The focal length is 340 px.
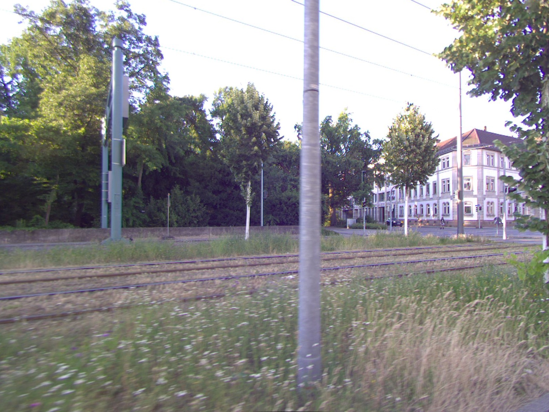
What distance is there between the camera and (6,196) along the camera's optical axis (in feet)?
73.1

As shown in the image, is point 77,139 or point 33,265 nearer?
point 33,265

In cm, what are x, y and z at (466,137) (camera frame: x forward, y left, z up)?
(5388, -3169, 1084)

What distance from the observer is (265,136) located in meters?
14.3

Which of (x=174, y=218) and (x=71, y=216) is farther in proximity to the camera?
(x=71, y=216)

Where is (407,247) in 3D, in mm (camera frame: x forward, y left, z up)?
(13441, -5406, -1603)

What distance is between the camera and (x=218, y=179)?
27288 mm

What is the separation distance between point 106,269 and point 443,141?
65.6 m

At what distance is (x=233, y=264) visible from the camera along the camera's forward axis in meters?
8.77

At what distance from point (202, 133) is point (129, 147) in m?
26.4

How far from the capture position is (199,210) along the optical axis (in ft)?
85.1

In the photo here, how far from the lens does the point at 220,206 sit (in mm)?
27423

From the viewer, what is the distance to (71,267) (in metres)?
8.32

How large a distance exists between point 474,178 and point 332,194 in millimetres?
22710

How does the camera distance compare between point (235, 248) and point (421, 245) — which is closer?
point (235, 248)

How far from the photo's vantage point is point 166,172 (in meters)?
29.9

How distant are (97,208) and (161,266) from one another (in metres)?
19.7

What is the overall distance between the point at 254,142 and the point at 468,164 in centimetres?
4902

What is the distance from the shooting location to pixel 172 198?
26.6 m

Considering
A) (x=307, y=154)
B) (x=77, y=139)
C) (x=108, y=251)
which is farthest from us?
(x=77, y=139)

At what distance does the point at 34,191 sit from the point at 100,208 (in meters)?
5.86

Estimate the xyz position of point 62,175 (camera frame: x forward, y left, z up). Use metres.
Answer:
(22.52, 13.51, 1.86)

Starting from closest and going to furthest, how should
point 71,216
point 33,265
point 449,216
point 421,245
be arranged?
point 33,265 → point 421,245 → point 71,216 → point 449,216
